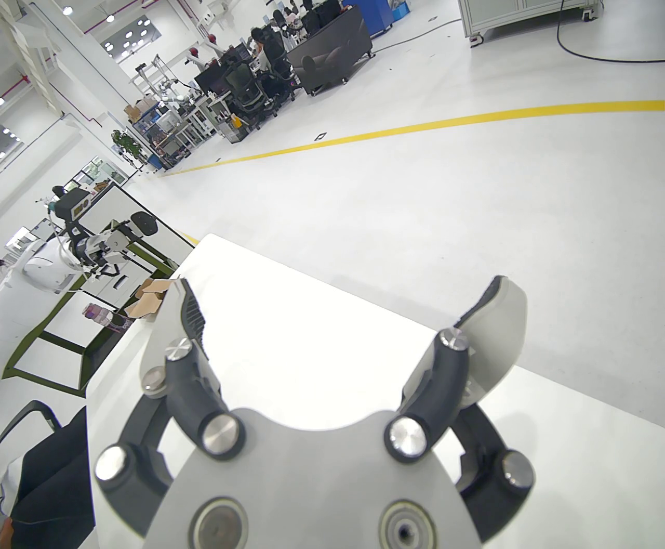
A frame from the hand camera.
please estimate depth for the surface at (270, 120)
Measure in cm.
368.9 cm.
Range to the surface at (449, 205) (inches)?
46.8 in.
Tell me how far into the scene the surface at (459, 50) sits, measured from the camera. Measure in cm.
217.3 cm.
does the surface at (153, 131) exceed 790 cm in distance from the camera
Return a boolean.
False
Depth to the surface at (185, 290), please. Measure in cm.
10.1 cm.
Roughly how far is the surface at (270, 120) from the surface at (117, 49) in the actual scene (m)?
5.173 m.
